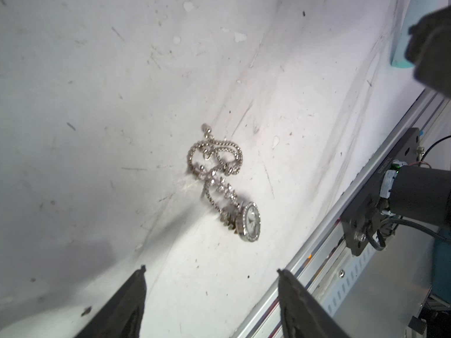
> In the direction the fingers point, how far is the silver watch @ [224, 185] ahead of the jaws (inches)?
2.2
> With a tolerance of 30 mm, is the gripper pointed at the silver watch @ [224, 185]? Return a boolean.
true
